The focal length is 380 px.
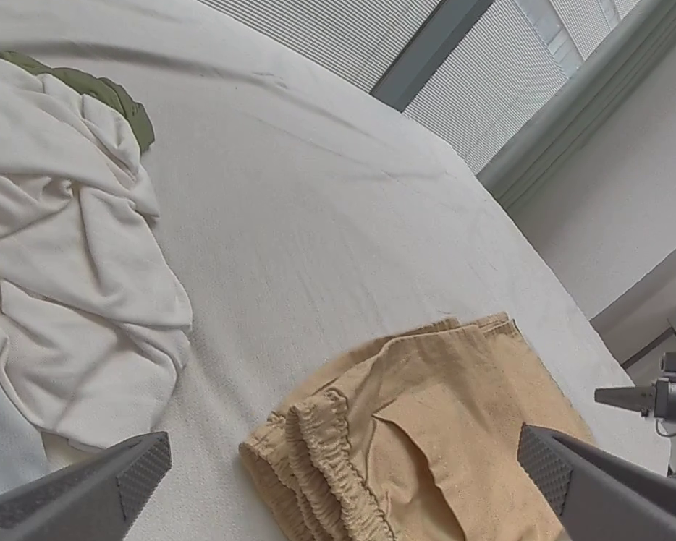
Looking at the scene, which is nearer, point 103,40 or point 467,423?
point 467,423

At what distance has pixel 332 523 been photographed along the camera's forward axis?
0.166 m

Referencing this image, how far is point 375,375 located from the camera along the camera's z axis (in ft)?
0.834

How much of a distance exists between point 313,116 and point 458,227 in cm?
36.8

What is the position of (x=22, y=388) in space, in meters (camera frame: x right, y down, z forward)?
(-0.138, 0.054, 0.131)

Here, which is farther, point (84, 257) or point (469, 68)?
point (469, 68)

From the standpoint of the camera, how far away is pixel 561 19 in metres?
1.281

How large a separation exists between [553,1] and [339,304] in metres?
1.703

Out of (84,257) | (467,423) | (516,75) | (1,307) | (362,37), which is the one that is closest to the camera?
(1,307)

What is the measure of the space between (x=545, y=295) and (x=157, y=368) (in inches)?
35.51

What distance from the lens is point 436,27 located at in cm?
123.9

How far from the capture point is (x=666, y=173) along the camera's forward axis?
1.464 metres

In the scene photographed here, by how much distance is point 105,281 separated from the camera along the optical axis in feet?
0.585

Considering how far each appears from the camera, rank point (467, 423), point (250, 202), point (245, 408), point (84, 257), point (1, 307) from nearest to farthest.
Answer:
point (1, 307) < point (84, 257) < point (245, 408) < point (467, 423) < point (250, 202)

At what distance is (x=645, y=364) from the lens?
1.890m

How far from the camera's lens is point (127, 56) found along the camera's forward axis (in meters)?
0.386

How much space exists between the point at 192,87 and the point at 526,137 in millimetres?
1688

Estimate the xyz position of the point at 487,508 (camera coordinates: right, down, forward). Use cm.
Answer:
(10.5, 17.0, 23.0)

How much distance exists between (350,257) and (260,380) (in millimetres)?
201

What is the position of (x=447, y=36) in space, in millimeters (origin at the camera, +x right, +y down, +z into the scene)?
(410, -865, 1209)

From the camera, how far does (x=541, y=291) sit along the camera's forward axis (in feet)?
2.813

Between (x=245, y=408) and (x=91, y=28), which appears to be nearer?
(x=245, y=408)

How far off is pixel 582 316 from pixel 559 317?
0.923 ft
